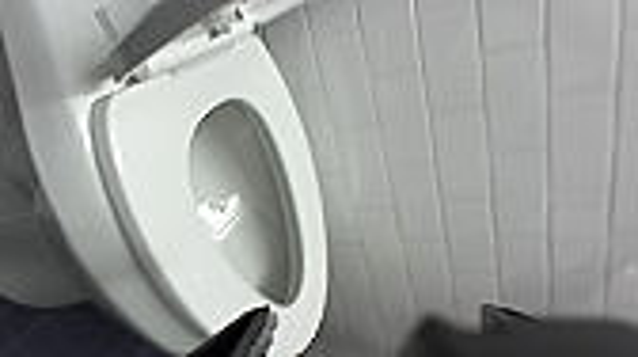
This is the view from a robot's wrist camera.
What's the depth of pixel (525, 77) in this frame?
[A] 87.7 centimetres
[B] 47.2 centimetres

B

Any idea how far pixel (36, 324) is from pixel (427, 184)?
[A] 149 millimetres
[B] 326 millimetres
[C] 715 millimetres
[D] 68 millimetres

C

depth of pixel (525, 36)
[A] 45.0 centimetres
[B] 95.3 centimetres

A

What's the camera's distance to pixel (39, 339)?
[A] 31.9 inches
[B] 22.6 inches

B

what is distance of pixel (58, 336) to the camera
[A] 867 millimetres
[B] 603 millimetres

B

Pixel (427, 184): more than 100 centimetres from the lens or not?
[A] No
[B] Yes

A

